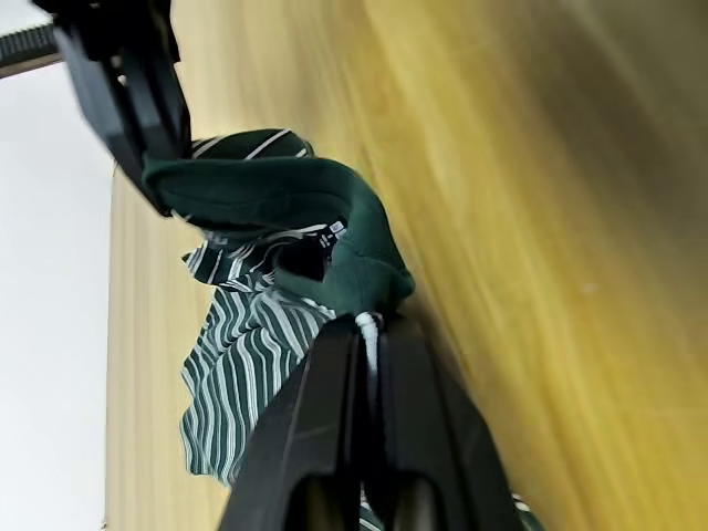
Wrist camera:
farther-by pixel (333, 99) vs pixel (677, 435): 6.5 inches
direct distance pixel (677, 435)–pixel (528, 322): 2.5 inches
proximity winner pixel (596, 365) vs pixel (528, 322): Pixel (596, 365)
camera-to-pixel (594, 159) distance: 5.8 inches
